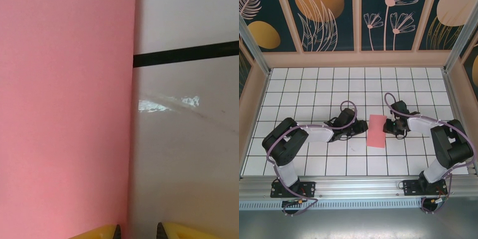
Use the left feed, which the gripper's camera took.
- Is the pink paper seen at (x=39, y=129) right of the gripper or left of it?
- Confirmed: left.
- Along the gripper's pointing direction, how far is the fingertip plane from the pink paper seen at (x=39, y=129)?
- Around 2.6 cm forward.
